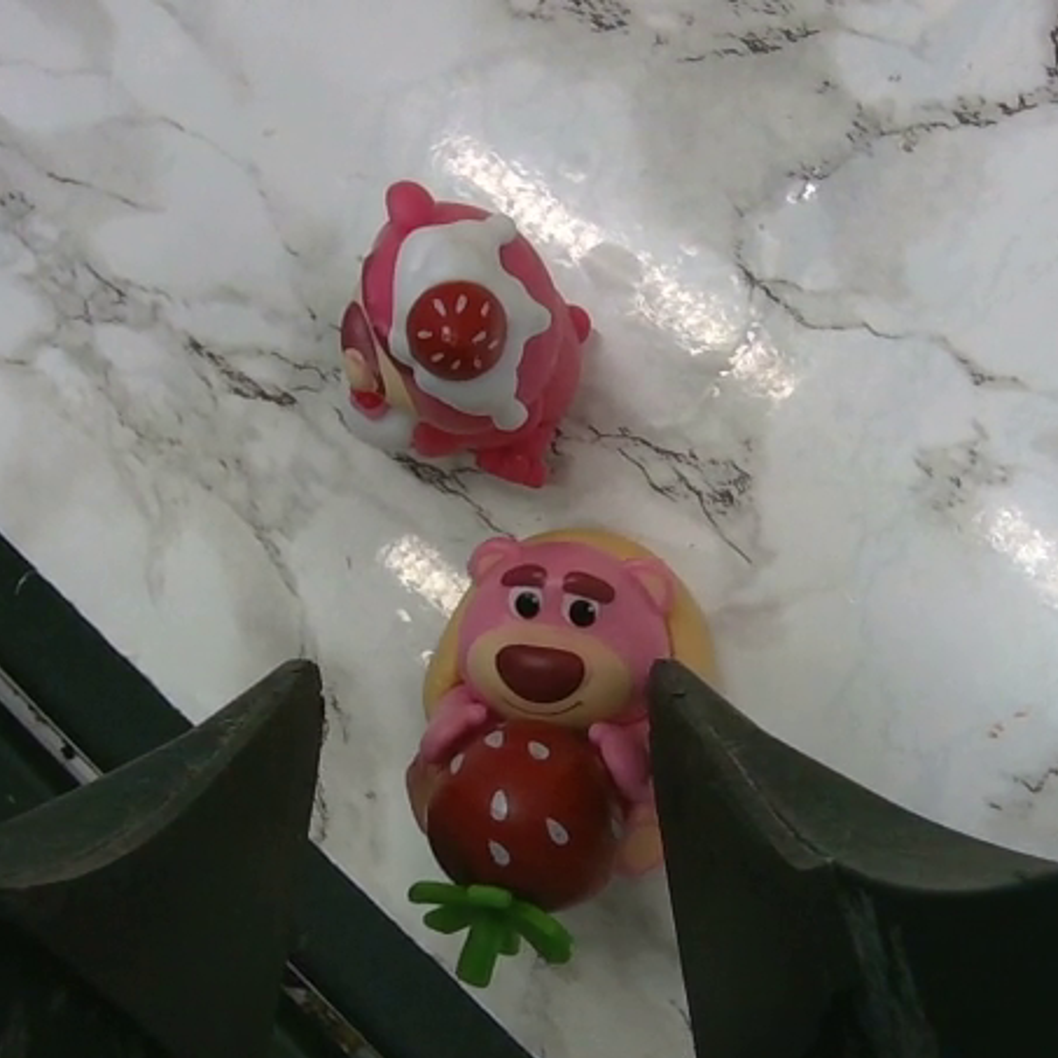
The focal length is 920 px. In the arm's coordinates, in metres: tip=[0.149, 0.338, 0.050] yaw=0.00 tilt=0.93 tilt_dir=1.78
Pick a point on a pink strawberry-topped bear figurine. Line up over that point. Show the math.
Pink strawberry-topped bear figurine: at (463, 339)
Where the gripper would land: (482, 686)
Gap right in the image ≈ 0.007 m (measured in the arm's xy plane; from this camera angle, the point appears left of the landing spot)
Gap up in the image ≈ 0.049 m
Image right, in the arm's axes = (cos(yaw), sin(yaw)) = (cos(0.00), sin(0.00)) = (1.000, 0.000)
Image up, in the arm's axes = (-sin(yaw), cos(yaw)) = (0.000, 1.000)
Move = gap right × image right + gap up × image up = 0.007 × (1.000, 0.000) + 0.049 × (0.000, 1.000) = (0.007, 0.049) m
New position = tip + move = (0.149, 0.338) + (0.007, 0.049) = (0.156, 0.387) m
Length of the move = √(0.007² + 0.049²) = 0.049 m
Lined up before the move (within 0.02 m)? 0.049 ≥ 0.02, so no
